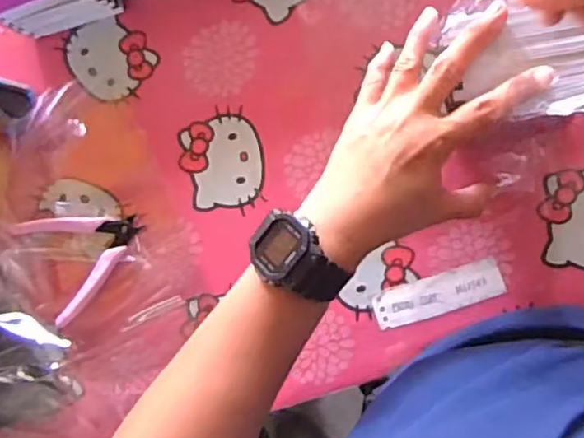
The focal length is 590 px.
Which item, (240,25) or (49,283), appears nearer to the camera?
(240,25)

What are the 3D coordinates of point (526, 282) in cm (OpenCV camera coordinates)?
(18.8, 5.1, 45.7)

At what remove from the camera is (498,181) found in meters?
0.460

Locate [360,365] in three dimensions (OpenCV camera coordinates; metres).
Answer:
(0.057, 0.123, 0.491)

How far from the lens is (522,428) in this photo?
0.796 ft

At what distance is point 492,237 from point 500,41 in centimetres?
17.7

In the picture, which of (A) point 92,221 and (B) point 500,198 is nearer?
(B) point 500,198

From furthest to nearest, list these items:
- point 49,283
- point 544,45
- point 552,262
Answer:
point 49,283 > point 552,262 > point 544,45

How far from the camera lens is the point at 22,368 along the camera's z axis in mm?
567

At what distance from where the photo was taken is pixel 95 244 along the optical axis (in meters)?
0.563

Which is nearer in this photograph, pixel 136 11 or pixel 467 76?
pixel 467 76

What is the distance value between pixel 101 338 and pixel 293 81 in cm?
28.8

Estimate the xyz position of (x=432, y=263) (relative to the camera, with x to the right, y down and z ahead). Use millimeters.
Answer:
(116, 37, 477)

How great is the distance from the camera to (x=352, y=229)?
0.348 m

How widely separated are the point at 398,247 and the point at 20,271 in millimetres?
348

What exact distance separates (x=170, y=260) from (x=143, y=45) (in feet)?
0.630

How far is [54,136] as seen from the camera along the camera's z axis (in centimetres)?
57.8

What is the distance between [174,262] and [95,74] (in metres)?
0.184

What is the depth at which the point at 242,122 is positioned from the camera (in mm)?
524

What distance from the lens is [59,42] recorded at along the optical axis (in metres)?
0.574

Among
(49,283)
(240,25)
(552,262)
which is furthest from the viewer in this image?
(49,283)

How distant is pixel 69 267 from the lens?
0.571 m

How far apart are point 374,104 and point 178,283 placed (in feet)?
0.868
